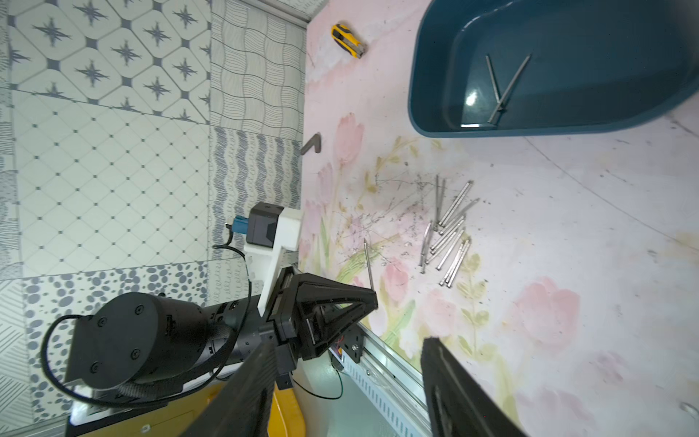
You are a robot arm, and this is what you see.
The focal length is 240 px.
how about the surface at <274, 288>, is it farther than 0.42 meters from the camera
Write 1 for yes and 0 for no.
0

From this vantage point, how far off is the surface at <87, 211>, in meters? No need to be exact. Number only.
0.55

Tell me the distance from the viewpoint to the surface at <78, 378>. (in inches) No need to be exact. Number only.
7

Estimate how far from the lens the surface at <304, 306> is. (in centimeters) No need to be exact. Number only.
23

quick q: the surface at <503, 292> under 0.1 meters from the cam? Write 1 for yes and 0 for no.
0

